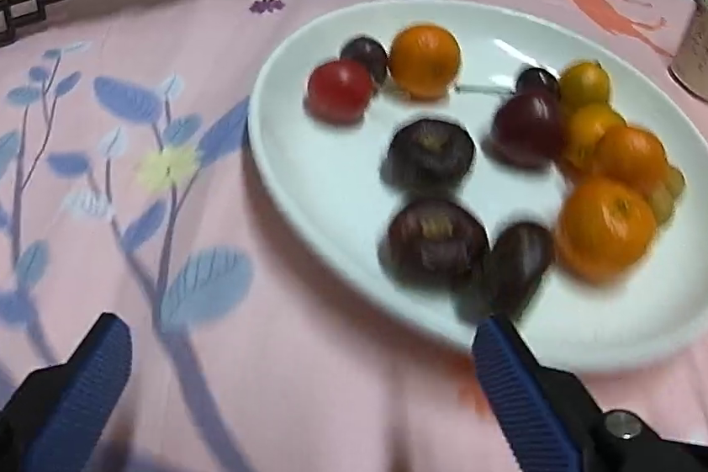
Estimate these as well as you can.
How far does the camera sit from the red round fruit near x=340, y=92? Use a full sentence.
Seen from the camera, the red round fruit near x=340, y=92 lies at a depth of 24.4 cm.
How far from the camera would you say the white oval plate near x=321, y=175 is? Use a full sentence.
Along the camera's viewing axis, the white oval plate near x=321, y=175 is 23.2 cm out.
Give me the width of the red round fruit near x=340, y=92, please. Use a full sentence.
The red round fruit near x=340, y=92 measures 3.1 cm across.
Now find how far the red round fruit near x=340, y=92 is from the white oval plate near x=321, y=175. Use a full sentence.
The segment joining the white oval plate near x=321, y=175 and the red round fruit near x=340, y=92 has a length of 4.3 cm.
